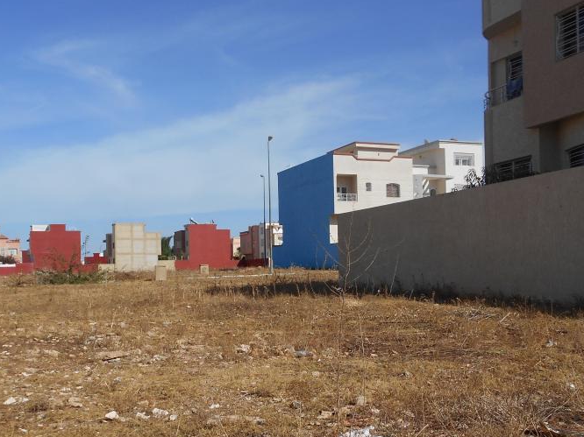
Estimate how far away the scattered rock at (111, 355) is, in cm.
802.3
